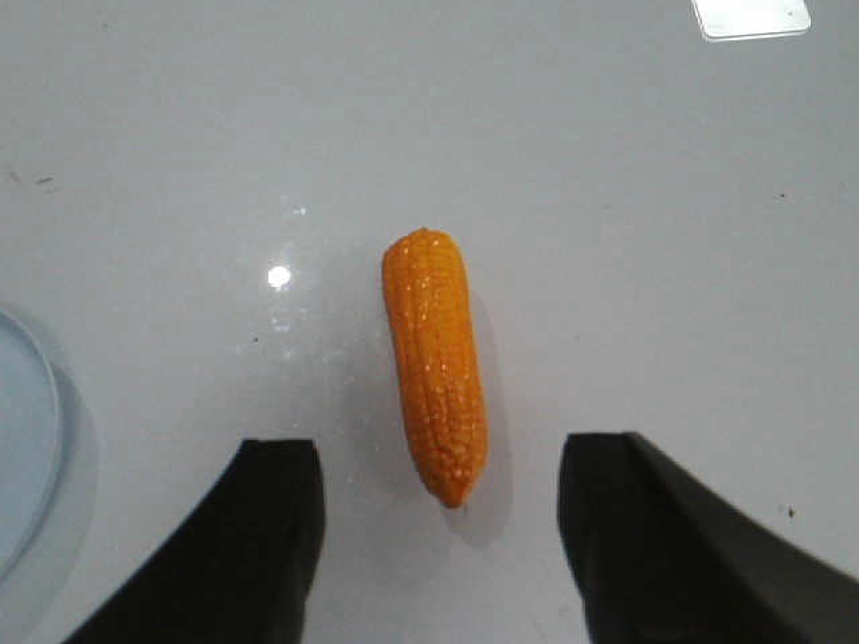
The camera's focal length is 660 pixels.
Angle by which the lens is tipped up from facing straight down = 24°
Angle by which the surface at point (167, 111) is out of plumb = 90°
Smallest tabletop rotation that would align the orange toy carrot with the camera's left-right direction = 80°
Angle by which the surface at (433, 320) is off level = 5°
